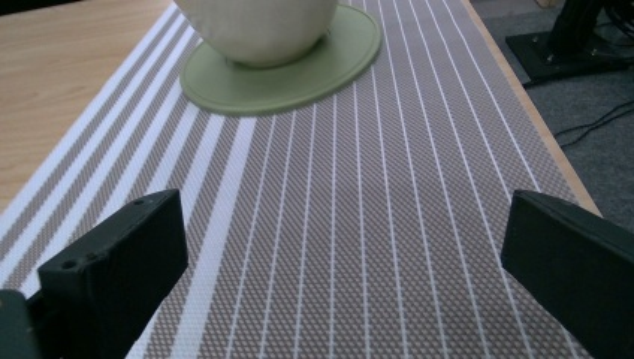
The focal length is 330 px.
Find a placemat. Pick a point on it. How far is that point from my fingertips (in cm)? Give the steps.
Where the fingertips would meet: at (342, 198), depth ≈ 11.2 cm
Placemat: at (358, 225), depth ≈ 14.5 cm
Ahead = object depth - fingertip depth = 14.5 - 11.2 = 3.3 cm
Right of the fingertips ≈ 1.0 cm
Down from the fingertips ≈ 1.4 cm
Total distance = √(ahead² + right² + down²) = √(3.3² + 1.0² + 1.4²) = 3.7 cm
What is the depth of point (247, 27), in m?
0.19
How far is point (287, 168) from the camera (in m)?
0.17
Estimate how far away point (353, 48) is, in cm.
23.3
